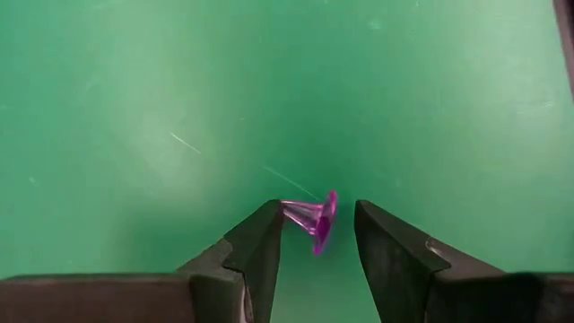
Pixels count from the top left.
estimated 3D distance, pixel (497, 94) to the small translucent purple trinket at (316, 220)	97 mm
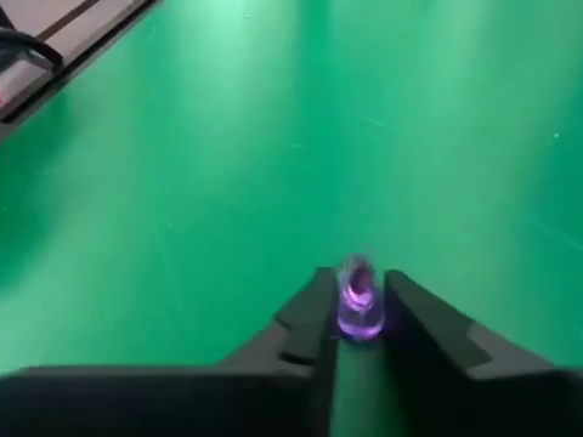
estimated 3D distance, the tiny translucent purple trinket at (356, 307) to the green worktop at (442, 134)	84 mm
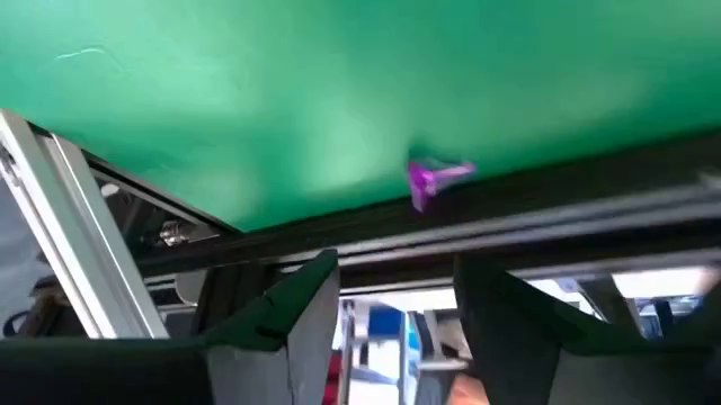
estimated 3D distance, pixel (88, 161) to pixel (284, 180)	77 mm
